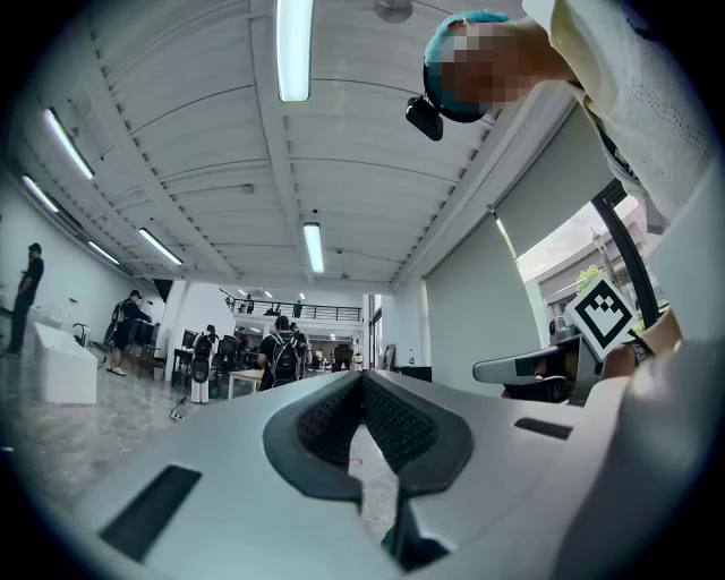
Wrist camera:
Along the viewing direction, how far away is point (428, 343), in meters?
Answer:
2.77 m.
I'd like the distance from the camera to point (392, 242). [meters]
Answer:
2.84 m.
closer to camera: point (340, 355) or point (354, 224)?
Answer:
Point (354, 224).
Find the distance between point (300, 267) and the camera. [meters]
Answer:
3.65 m.
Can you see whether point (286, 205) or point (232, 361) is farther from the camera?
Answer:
Point (232, 361).
